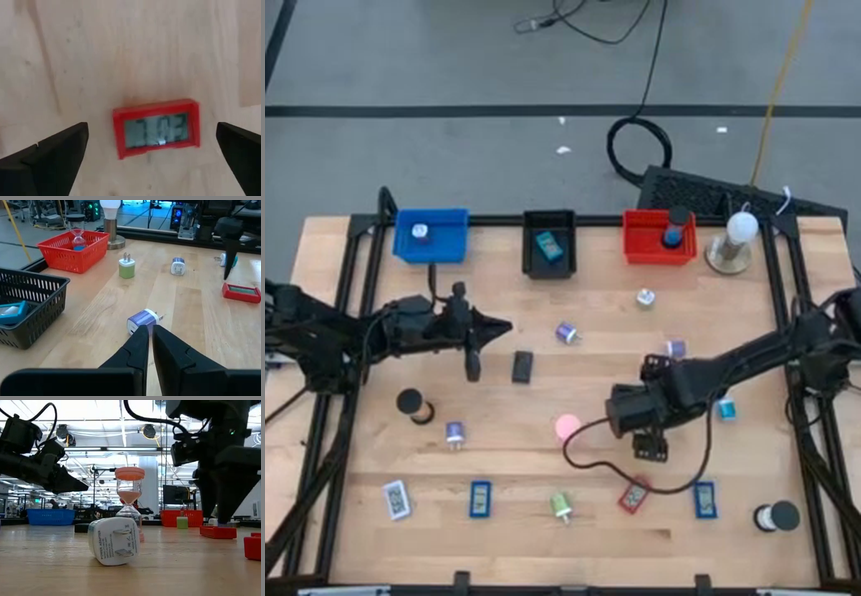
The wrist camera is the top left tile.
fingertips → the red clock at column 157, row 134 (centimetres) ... 0.7
